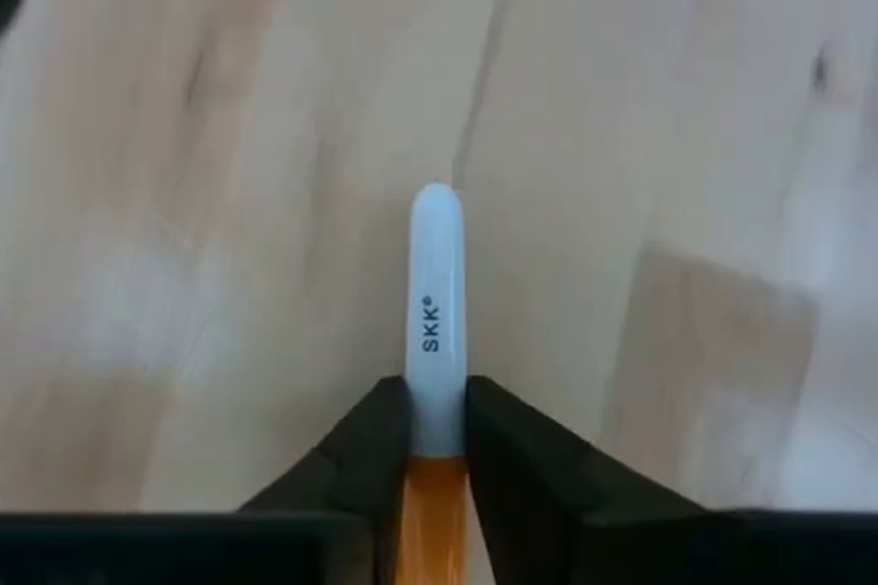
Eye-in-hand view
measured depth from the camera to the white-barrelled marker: 9.3cm
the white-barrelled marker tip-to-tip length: 4.8cm
